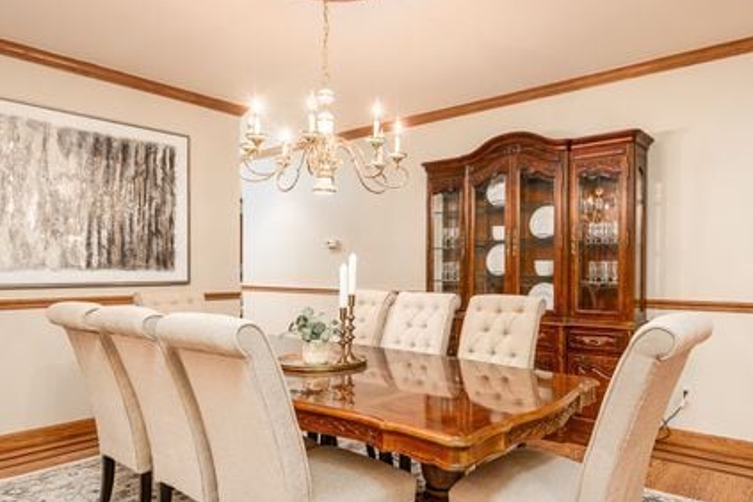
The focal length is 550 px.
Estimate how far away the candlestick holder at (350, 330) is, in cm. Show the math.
Edges: (348, 294), (358, 367)
Real size: about 32.7 cm
Size in pixels = sqrt((358 - 348)^2 + (367 - 294)^2) = 74 px
Distance = focal length * real size / size in pixels = 550 * 32.7 / 74 = 243.0 cm
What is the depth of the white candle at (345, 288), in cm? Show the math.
Edges: (344, 262), (344, 306)
Real size: about 18.8 cm
Size in pixels = 306 - 262 = 44 px
Distance = focal length * real size / size in pixels = 550 * 18.8 / 44 = 235.0 cm
